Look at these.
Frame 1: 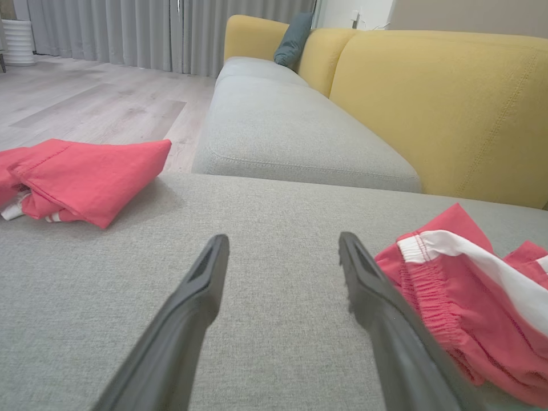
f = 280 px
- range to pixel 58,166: 28cm
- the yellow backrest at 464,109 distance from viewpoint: 64cm
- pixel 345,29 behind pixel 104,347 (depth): 146cm
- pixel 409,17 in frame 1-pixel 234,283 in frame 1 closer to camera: Pixel 234,283 in frame 1
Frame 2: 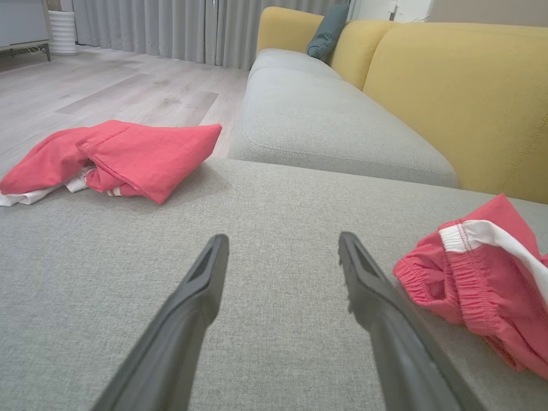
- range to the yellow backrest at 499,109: 63cm
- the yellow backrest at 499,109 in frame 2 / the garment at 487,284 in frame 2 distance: 65cm
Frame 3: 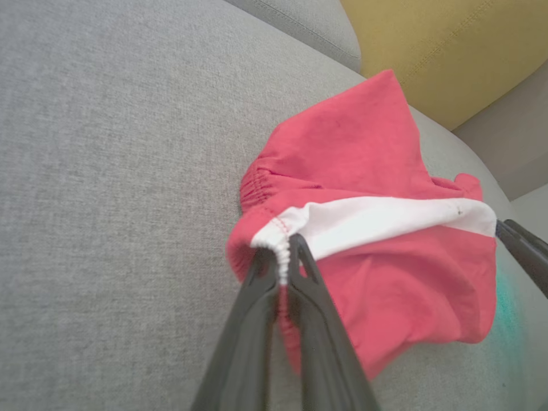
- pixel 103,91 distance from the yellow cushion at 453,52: 65cm
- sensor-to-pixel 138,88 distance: 16cm
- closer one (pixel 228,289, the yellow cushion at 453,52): Pixel 228,289
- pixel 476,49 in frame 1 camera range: 65cm
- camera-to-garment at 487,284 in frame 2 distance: 18cm
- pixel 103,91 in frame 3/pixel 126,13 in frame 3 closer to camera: Pixel 103,91 in frame 3
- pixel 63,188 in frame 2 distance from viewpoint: 32cm
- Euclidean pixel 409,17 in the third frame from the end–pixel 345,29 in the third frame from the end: 35cm
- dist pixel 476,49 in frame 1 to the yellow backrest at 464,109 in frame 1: 15cm
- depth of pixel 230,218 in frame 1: 32cm
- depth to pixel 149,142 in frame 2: 31cm
